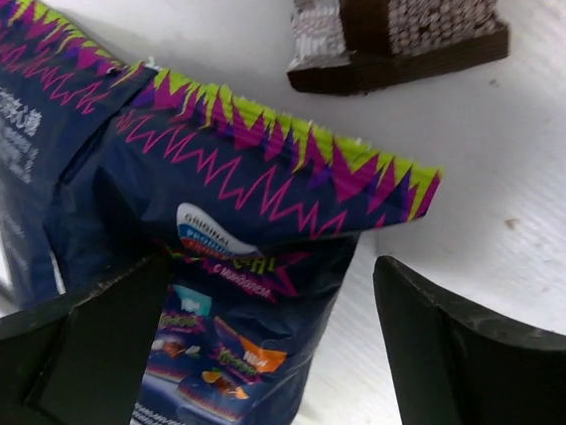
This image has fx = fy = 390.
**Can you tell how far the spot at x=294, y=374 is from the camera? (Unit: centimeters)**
The depth is 15.9 cm.

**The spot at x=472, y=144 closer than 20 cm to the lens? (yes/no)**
Yes

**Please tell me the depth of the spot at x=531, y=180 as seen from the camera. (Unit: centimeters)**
It's about 12.1 cm away.

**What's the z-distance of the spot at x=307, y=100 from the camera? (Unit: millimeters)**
About 137 mm from the camera.

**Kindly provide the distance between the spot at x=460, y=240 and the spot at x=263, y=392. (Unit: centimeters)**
They're about 9.5 cm apart.

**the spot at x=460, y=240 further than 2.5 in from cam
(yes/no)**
Yes

